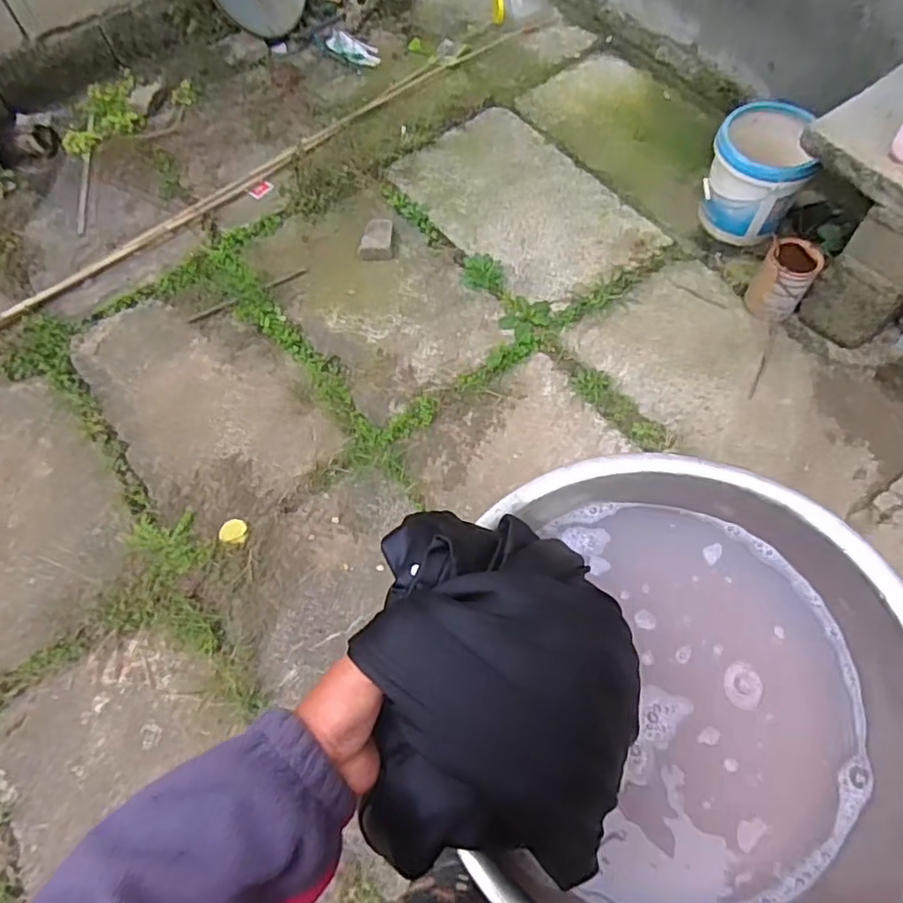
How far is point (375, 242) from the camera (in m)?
1.80
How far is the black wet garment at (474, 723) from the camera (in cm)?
40.6
